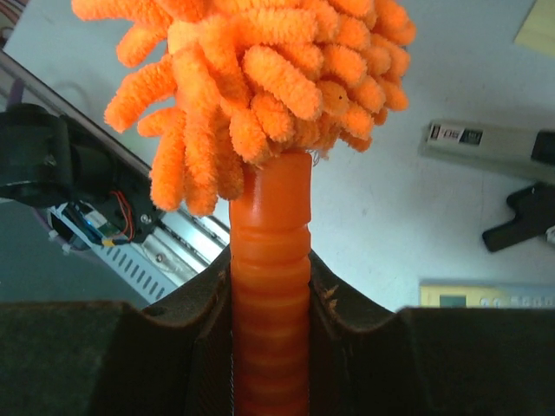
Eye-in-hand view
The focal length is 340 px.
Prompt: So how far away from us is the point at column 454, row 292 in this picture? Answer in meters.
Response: ~0.322 meters

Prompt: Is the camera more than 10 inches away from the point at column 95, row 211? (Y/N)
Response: Y

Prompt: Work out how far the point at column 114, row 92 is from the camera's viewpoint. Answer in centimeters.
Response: ~43.8 centimeters

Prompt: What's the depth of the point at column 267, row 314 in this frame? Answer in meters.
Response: ~0.095 meters

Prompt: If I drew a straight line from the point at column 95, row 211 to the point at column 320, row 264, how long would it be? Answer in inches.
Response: ~15.5 inches

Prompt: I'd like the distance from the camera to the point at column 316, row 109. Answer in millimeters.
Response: ~72 millimeters

